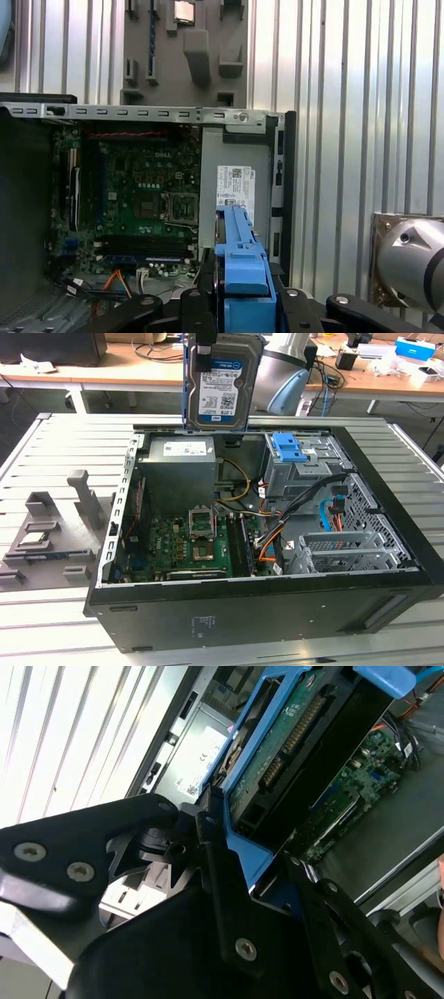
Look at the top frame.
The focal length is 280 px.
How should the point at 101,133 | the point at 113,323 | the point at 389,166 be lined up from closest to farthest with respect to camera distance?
the point at 113,323 < the point at 101,133 < the point at 389,166

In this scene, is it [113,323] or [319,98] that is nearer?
[113,323]

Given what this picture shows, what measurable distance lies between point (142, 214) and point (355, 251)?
0.369 meters

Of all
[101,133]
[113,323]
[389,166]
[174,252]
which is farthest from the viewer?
[389,166]

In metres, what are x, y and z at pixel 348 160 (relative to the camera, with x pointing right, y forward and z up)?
(0.219, 0.471, 0.017)

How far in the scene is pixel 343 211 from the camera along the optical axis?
0.472 m

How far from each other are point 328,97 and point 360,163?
125 millimetres

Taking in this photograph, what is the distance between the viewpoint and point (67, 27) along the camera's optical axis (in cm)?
46.7

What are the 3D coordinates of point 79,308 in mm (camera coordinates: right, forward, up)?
(-197, 379, -193)

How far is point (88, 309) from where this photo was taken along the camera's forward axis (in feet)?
1.258

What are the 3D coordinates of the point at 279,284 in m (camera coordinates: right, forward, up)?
(0.027, 0.124, -0.052)

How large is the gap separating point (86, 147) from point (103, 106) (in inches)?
4.96

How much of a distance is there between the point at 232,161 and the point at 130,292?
255 mm

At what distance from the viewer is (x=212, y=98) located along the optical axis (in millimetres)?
461

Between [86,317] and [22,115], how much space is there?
27.5 cm

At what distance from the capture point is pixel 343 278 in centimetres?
47.3

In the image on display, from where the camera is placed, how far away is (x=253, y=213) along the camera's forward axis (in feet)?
1.015

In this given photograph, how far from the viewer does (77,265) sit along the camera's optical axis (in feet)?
1.465

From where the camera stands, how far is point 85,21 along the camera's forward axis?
1.530ft

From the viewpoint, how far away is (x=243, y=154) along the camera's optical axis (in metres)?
0.310

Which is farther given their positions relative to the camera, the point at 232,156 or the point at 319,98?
the point at 319,98

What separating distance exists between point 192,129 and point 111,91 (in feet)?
0.543
